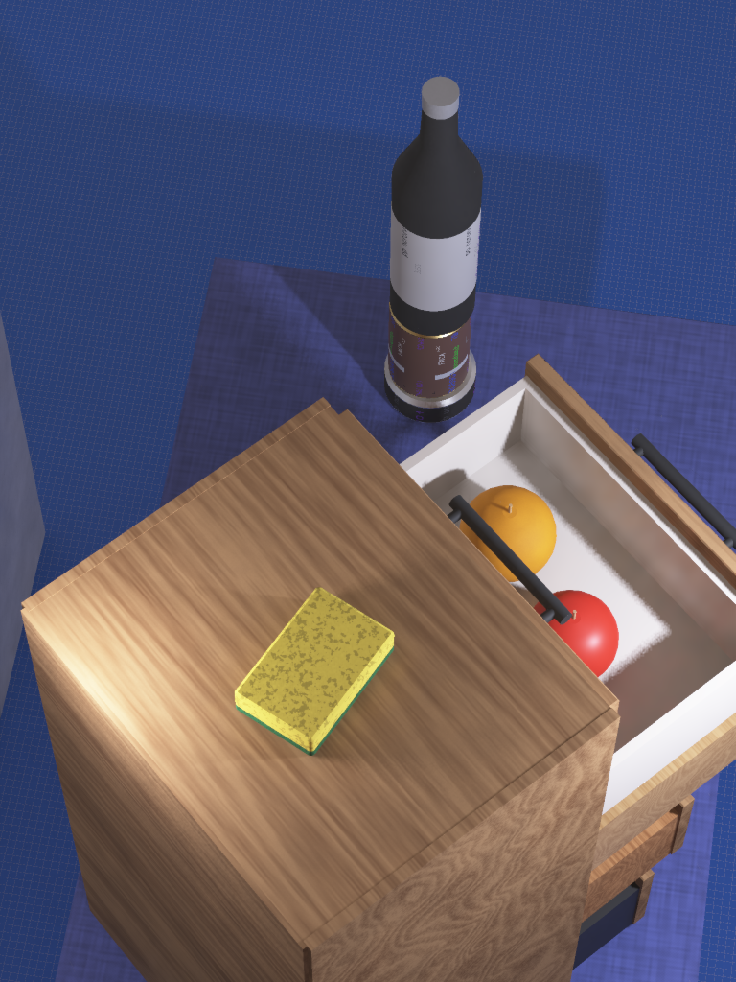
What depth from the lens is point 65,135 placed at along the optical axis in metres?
3.56

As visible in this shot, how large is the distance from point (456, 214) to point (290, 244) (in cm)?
116.4

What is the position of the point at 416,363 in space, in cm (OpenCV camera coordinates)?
(4.3, -11.4, 253.4)

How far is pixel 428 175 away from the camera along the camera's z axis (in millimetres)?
2307

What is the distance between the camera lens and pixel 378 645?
6.086ft

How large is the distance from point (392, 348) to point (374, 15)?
1.21 meters

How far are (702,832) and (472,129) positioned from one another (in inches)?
54.53

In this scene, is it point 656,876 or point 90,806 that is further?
point 656,876

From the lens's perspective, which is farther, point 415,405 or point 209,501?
point 415,405

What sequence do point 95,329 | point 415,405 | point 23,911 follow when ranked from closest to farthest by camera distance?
point 415,405 < point 23,911 < point 95,329

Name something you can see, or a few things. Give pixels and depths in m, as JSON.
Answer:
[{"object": "sponge", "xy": [314, 670], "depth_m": 1.846}]

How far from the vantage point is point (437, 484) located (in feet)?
7.10

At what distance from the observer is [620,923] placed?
2340 mm

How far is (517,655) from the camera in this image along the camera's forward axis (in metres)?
1.88

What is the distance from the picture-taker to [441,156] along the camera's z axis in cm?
229.5

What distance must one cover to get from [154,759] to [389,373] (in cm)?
82.5

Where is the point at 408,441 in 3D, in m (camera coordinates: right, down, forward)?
(0.038, -0.046, 2.605)

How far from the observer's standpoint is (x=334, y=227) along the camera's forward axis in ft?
11.47
